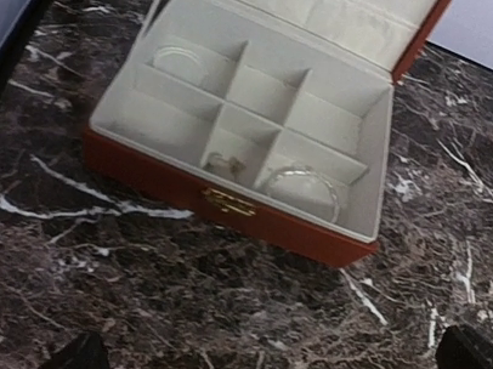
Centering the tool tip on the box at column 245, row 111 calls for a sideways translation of 0.8 in to the left.
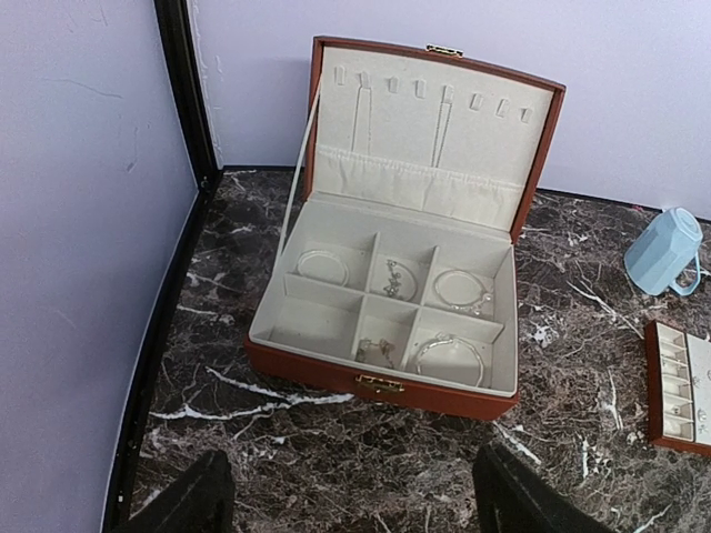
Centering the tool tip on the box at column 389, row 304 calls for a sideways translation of 1.5 in to the right.
